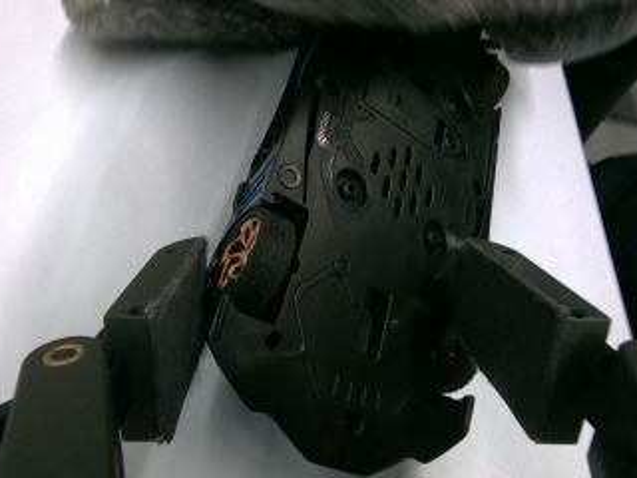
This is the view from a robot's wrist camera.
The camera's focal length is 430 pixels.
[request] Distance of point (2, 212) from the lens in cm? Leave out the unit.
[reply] 12.4
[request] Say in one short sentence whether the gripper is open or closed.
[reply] The gripper's jaws are open, with one on either side of the toy car.
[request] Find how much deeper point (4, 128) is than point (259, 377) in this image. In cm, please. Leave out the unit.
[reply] 5.9
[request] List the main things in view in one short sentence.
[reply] In view are a black toy car, two dark gripper jaws, a white surface and something grey and furry at the top.
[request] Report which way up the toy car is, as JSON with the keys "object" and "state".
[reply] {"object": "toy car", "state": "upside down"}
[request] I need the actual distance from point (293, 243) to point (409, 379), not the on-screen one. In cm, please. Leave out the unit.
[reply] 3.6
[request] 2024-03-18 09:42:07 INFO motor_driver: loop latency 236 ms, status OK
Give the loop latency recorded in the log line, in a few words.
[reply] 236 ms
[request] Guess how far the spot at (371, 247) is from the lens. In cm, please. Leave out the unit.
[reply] 9.1
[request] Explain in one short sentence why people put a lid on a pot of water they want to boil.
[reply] A lid keeps heat and steam in, so the water boils faster.
